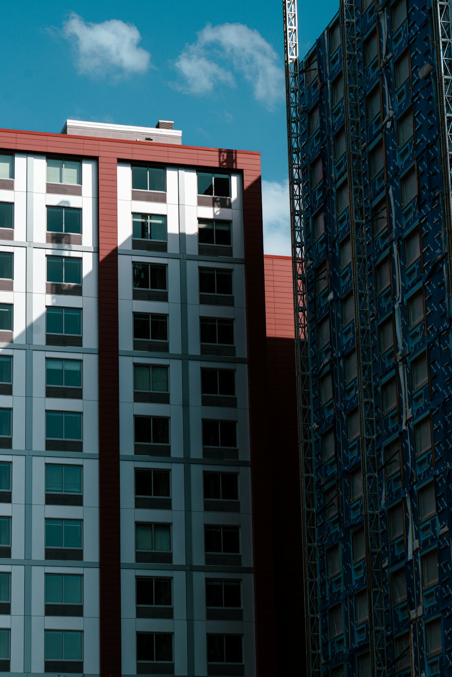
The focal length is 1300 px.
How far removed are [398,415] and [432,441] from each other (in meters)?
4.67

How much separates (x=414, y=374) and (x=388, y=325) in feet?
16.0

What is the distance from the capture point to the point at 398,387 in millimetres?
75750

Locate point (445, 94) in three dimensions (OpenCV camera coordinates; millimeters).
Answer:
(12143, -13516, 72062)

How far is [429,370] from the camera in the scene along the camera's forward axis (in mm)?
72375

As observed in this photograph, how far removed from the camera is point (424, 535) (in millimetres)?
71438

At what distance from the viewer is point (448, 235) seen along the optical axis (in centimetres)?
7019

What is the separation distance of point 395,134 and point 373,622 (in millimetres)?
28934

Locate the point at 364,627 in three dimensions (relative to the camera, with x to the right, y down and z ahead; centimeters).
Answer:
(831, 1735, 7831)

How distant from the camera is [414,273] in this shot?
247ft

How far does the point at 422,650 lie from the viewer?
70.4 metres

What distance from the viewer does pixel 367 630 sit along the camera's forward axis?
77.8m

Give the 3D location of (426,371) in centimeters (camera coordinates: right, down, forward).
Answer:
(1126, 186, 7312)

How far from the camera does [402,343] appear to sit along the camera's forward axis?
7569 cm

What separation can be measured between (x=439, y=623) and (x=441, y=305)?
17168 millimetres

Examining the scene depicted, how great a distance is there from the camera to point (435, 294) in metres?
72.2

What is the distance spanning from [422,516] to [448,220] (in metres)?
16.3

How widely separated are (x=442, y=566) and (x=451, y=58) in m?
27.9
